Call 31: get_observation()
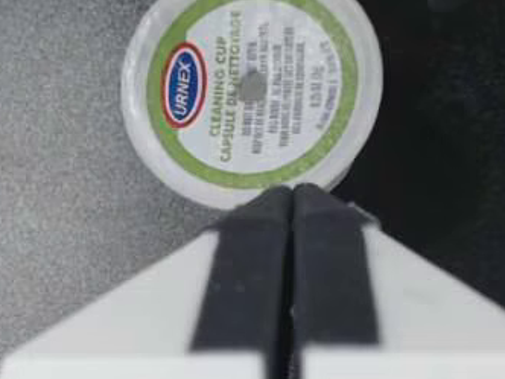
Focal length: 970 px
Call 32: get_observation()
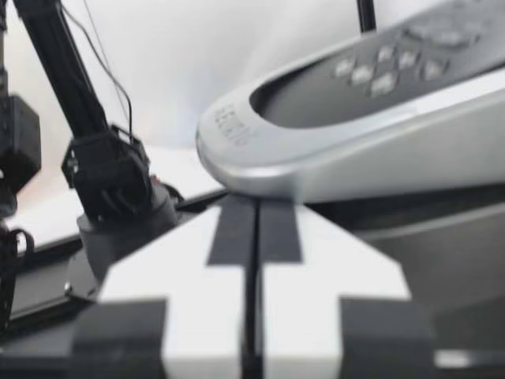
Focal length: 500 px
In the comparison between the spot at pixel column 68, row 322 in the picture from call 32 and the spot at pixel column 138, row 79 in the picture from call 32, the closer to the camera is the spot at pixel column 68, row 322 in the picture from call 32.
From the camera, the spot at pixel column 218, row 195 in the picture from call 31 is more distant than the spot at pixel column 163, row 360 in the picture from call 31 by 111 mm.
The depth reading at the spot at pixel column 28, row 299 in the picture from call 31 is 222 mm.
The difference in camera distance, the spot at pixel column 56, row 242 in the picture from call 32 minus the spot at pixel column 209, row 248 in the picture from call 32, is 724 mm.
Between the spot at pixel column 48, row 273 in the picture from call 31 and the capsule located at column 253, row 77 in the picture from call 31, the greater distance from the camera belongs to the spot at pixel column 48, row 273 in the picture from call 31.
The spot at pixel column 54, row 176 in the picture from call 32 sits 919 mm from the camera.
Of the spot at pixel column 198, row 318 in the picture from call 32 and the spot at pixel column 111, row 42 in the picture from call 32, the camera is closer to the spot at pixel column 198, row 318 in the picture from call 32.
